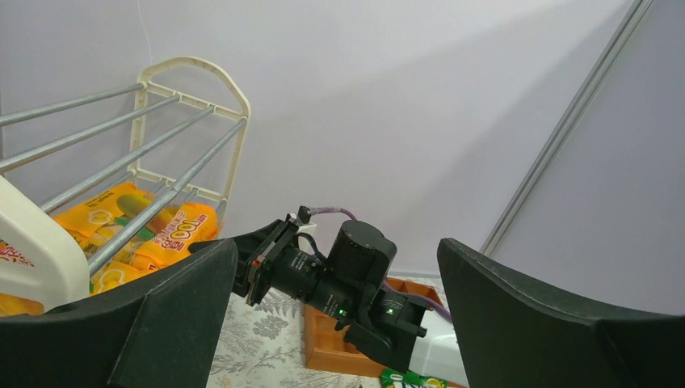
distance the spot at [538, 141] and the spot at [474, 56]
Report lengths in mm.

Around 347 millimeters

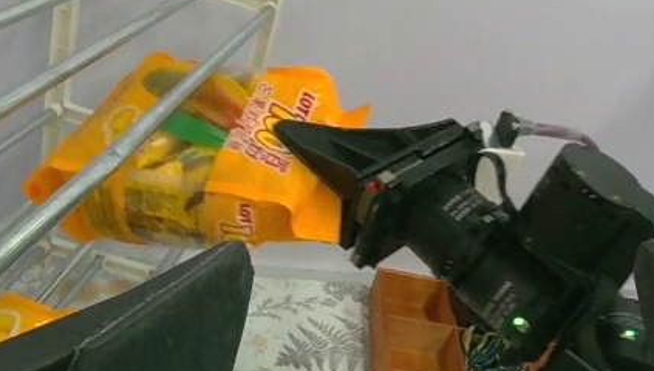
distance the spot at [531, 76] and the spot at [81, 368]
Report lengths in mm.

Around 770 millimeters

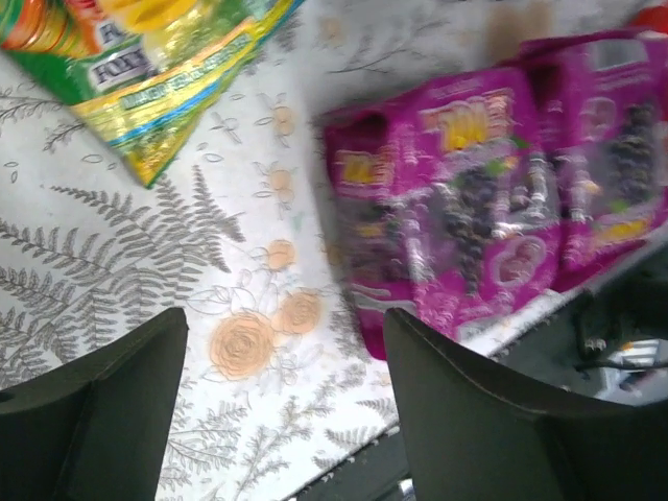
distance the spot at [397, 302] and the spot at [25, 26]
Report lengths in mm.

Around 218 millimeters

